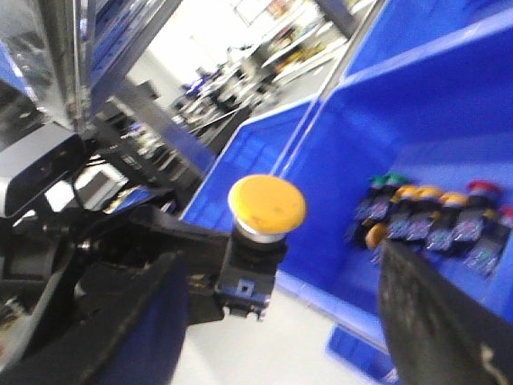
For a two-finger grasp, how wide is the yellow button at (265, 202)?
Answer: 0.036 m
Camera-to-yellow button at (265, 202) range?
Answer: 0.205 m
